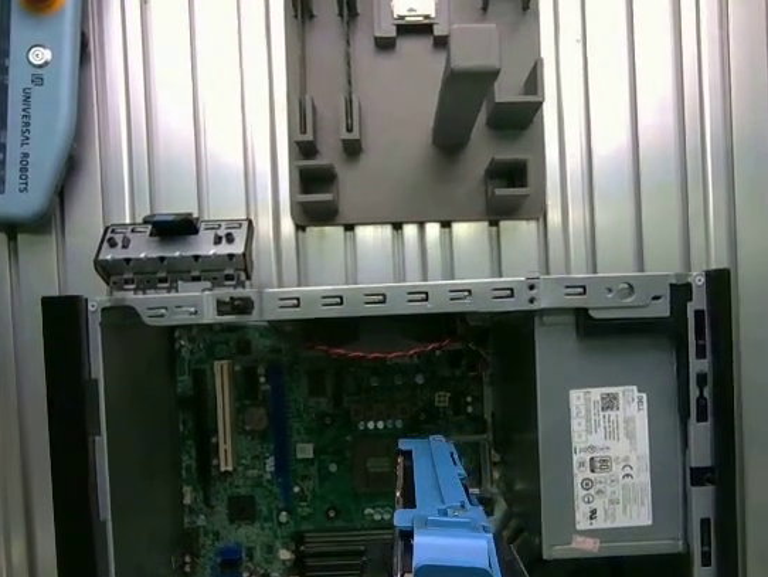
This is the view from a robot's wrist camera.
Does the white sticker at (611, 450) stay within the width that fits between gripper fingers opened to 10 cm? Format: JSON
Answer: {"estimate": true}
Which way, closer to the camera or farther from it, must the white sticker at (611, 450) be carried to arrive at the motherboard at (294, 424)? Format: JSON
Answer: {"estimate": "farther"}
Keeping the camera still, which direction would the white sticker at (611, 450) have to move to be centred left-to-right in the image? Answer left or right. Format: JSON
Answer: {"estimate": "left"}
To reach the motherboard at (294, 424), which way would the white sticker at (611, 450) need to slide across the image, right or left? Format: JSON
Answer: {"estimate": "left"}
